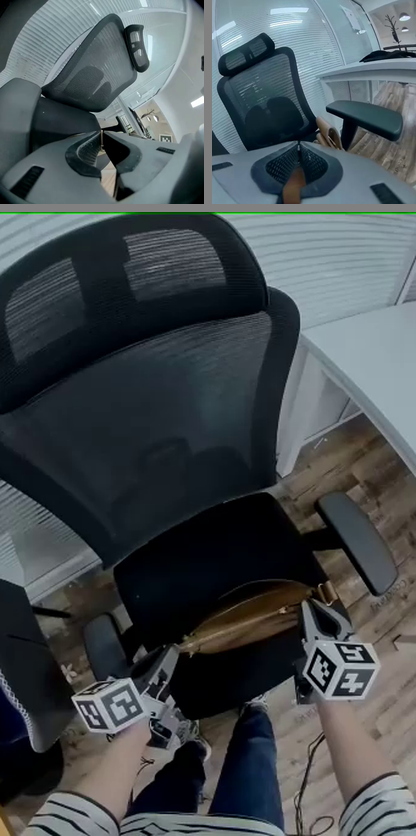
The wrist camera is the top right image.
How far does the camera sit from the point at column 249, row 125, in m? I'd say 0.298 meters.
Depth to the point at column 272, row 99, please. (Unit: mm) Looks like 346 millimeters.
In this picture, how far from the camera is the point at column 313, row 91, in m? Around 0.652 meters.
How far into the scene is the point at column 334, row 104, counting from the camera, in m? 0.295 meters or so.
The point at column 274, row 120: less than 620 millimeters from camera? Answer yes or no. Yes
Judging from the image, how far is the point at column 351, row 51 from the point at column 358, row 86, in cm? ~47.4 centimeters
